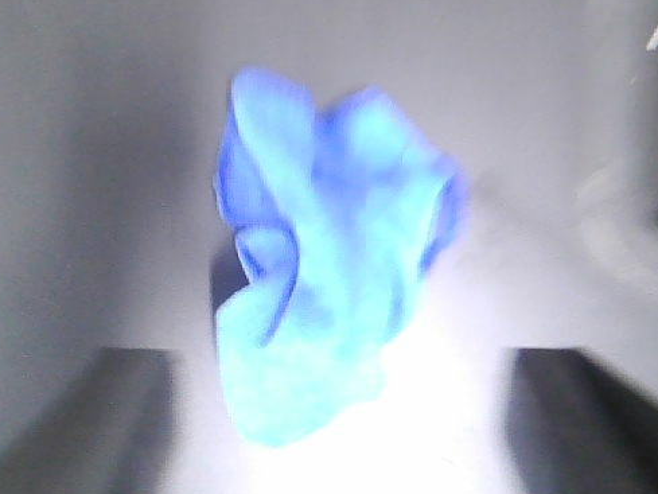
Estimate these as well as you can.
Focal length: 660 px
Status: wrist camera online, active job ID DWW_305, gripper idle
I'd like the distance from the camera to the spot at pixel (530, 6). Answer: ~30.1 cm
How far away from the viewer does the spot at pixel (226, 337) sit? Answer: ~26.4 cm
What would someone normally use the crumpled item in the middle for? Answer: Wiping or cleaning things
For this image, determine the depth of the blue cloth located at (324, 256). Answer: ~27.7 cm
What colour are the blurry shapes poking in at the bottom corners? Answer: Dark grey to black
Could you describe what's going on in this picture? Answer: A crumpled blue cloth lies on a plain grey surface, with bright glare towards the bottom of the view. Two dark, blurry gripper fingers show at the lower left and lower right corners.
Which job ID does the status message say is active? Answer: The active job ID is DWW_305.
